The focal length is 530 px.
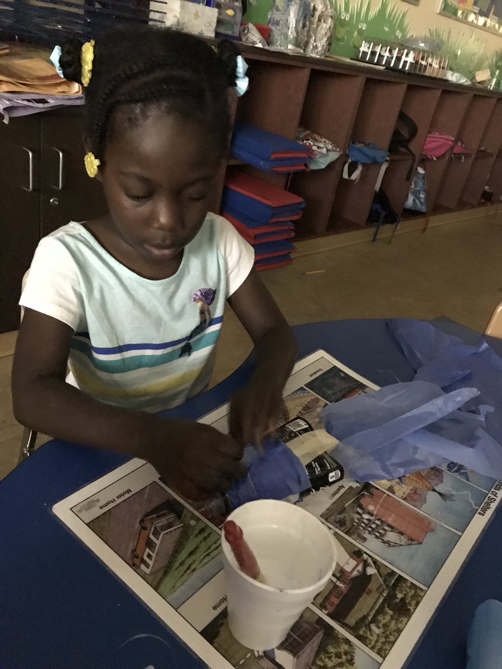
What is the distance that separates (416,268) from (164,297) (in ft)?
8.09

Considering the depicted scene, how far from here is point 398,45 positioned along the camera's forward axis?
2.83 meters

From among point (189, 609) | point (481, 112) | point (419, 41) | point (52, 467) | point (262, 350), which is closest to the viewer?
point (189, 609)

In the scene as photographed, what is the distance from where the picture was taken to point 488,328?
3.48 feet

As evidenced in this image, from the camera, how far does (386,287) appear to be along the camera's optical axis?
267cm

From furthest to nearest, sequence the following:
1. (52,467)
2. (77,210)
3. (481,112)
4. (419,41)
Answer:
1. (481,112)
2. (419,41)
3. (77,210)
4. (52,467)

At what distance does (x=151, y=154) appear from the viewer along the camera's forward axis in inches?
23.4

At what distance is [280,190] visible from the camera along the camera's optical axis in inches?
92.0

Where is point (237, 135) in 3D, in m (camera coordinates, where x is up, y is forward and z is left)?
(0.82, 2.16, 0.05)

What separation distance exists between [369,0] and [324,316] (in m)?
1.65

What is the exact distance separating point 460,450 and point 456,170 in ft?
12.1

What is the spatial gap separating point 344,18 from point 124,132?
2441 millimetres

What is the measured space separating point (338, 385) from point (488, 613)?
14.1 inches

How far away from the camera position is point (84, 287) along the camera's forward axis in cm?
70

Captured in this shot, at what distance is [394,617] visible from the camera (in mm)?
471

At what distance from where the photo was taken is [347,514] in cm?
56

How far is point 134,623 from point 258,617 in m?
0.11

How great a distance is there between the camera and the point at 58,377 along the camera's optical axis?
63cm

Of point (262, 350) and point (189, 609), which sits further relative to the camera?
point (262, 350)

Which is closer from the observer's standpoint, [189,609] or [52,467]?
[189,609]

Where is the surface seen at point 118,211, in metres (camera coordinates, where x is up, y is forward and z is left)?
(0.15, 0.66, 0.17)

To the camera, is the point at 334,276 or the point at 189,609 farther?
the point at 334,276

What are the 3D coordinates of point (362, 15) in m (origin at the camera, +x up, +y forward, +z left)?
(1.60, 2.63, -0.56)
